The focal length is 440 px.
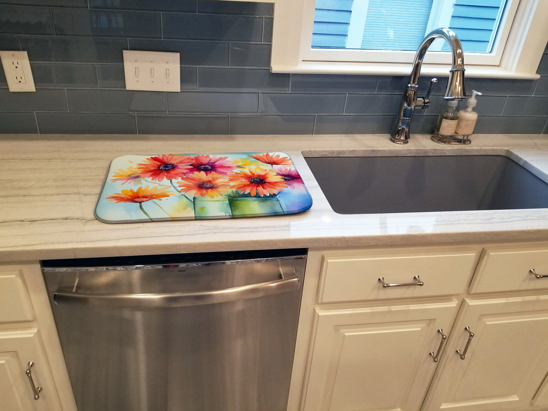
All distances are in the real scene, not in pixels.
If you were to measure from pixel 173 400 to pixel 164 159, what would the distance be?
0.65m

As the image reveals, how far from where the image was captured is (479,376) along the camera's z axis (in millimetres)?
1336

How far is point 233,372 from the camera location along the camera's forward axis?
3.75 ft

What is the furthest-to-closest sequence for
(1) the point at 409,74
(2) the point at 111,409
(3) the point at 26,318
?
(1) the point at 409,74 > (2) the point at 111,409 > (3) the point at 26,318

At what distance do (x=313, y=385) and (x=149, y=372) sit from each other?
45 centimetres

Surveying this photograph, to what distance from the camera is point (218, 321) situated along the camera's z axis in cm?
105

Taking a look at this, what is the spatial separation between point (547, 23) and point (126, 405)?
173 cm

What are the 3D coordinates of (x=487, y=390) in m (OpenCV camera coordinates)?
(0.67, 0.58, 1.38)

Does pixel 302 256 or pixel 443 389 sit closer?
pixel 302 256

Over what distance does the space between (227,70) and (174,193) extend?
477 mm

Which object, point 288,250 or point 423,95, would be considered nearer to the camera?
point 288,250

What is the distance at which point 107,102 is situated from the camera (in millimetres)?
1331

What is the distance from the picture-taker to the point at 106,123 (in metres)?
1.36

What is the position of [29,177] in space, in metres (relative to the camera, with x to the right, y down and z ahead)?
(-0.62, -0.07, 1.11)

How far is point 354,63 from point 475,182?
0.58 metres

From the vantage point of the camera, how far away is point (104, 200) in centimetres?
102

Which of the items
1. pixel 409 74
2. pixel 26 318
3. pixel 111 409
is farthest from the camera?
pixel 409 74

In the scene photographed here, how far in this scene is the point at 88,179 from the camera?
3.68 feet

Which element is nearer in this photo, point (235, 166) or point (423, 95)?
point (235, 166)

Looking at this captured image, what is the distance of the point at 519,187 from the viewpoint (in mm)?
1416

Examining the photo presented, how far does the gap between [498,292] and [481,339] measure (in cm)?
17

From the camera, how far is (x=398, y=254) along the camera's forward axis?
1057mm

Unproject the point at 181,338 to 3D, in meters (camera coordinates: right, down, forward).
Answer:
(-0.22, 0.32, 1.06)
